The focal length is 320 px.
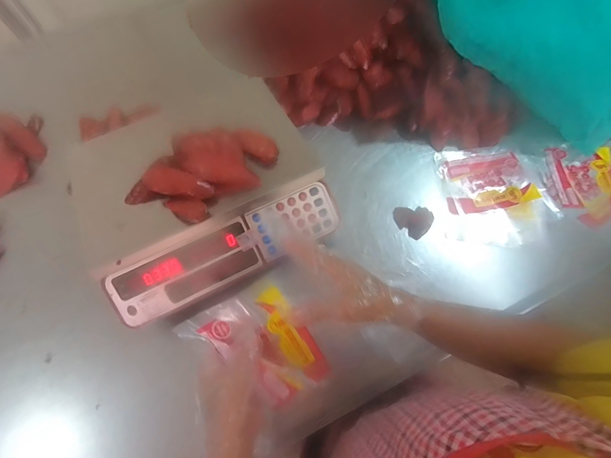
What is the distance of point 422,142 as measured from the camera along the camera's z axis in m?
0.64

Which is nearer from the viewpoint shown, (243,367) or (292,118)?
(243,367)

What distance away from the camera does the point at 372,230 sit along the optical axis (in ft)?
1.85

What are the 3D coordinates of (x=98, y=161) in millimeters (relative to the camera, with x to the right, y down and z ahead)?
(-321, -104, 496)

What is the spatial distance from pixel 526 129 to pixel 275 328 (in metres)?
0.62

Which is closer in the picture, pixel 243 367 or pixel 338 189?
pixel 243 367

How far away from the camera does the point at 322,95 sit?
2.104 feet

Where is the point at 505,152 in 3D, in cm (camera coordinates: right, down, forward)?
(38.6, -14.7, 61.8)

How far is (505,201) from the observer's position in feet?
1.87

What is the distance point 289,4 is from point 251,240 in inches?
19.19

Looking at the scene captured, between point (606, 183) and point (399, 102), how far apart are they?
1.378 feet

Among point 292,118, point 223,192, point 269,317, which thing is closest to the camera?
point 269,317

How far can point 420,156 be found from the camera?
2.038 ft

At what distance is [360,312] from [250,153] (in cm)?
28.5

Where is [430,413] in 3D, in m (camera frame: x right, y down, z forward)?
(0.104, 0.154, 0.267)

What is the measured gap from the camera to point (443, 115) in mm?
607

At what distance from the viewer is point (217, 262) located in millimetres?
476

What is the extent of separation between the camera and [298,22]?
0.64 metres

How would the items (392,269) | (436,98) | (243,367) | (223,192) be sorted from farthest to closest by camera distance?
1. (436,98)
2. (392,269)
3. (223,192)
4. (243,367)

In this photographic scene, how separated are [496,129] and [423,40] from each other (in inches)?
8.95

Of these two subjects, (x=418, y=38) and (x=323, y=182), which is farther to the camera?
(x=418, y=38)

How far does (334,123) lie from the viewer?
0.67 meters

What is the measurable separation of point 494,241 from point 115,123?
30.14 inches
